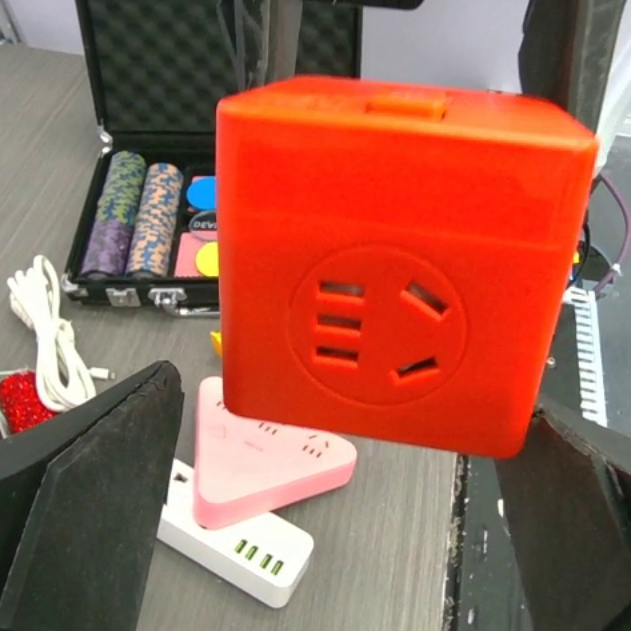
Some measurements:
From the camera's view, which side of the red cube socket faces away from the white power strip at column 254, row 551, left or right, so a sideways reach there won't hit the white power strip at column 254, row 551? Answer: Right.
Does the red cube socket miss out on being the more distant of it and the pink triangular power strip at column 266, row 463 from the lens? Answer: Yes.
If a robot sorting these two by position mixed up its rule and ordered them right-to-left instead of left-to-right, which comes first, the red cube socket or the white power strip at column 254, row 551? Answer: The red cube socket.
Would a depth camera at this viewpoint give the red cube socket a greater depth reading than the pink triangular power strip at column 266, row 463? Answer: No.
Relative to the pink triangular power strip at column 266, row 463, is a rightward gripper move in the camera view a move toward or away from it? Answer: Away from.
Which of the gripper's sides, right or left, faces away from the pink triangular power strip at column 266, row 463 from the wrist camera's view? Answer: Right.
